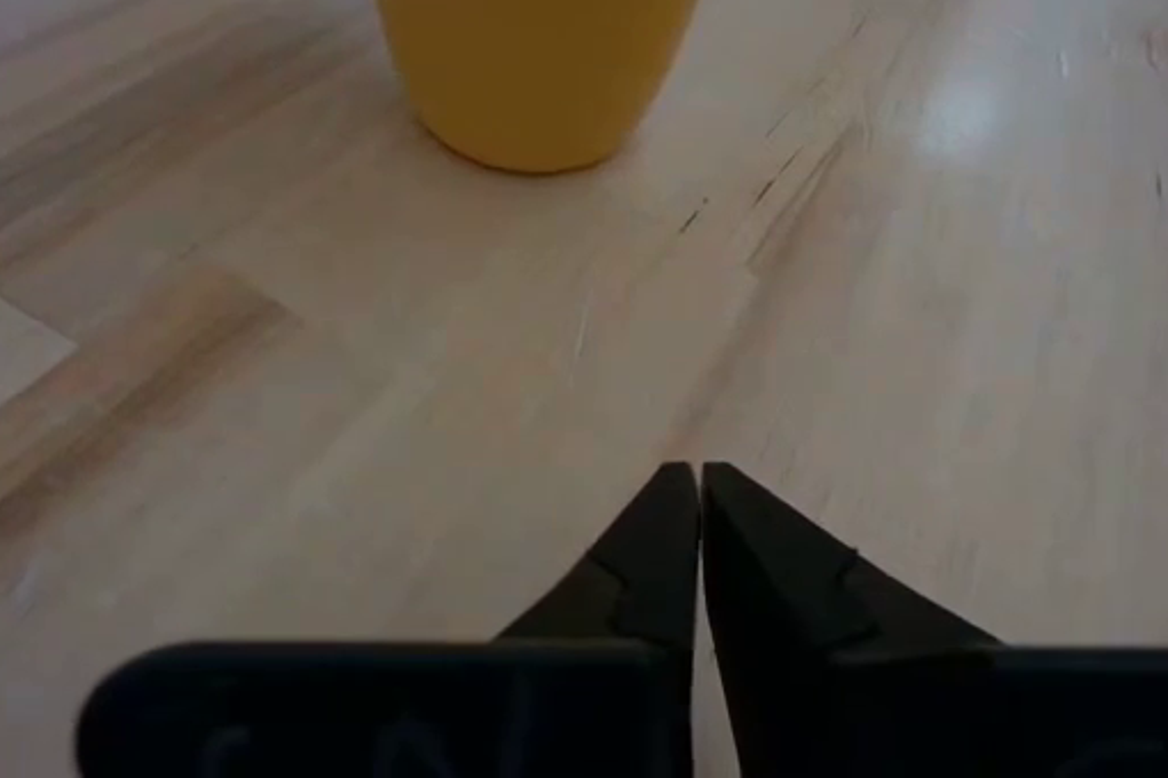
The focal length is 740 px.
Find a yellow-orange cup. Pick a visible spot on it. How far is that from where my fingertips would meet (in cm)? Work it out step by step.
Where the fingertips would meet: at (703, 502), depth ≈ 11.0 cm
Yellow-orange cup: at (539, 46), depth ≈ 14.0 cm
Forward = object depth - fingertip depth = 14.0 - 11.0 = 3.0 cm
Right of the fingertips ≈ -2.8 cm
Down from the fingertips ≈ -8.1 cm
Distance = √(forward² + right² + down²) = √(3.0² + (-2.8)² + (-8.1)²) = 9.1 cm
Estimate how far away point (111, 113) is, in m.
0.16
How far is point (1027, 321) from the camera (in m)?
0.18
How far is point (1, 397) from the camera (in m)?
0.12
